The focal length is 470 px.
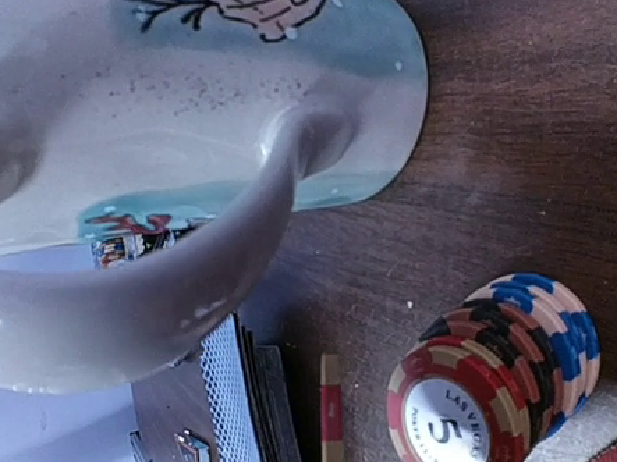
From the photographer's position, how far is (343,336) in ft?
0.567

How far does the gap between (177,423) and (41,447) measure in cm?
39.6

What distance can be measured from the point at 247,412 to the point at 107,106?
13.7cm

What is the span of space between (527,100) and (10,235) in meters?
0.120

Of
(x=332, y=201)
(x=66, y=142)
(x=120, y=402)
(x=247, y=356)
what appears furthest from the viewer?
(x=120, y=402)

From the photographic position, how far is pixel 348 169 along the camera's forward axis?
12.6cm

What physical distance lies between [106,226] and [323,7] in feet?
0.238

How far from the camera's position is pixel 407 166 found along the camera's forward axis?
0.139 meters

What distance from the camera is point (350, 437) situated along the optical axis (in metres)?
0.173

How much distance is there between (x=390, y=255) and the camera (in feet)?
0.487

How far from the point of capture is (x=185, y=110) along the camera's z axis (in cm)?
8.9

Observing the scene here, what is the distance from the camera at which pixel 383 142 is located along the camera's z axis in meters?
0.126

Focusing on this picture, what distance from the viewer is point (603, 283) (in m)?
0.089

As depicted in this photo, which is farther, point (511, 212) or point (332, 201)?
point (332, 201)

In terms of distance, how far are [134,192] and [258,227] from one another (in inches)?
1.71

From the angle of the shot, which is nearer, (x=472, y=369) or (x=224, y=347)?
(x=472, y=369)

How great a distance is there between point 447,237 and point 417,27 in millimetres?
63

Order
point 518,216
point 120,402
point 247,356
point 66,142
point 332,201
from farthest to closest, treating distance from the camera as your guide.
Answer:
point 120,402
point 247,356
point 332,201
point 518,216
point 66,142

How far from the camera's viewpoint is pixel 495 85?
11.0 cm

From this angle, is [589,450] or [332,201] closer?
[589,450]

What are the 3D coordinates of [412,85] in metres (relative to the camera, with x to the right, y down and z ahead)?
(0.029, -0.040, 0.125)

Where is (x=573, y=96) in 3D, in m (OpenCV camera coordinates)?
(0.059, -0.031, 0.092)

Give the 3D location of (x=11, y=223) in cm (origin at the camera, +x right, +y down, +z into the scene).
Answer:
(-5.9, -0.2, 8.2)
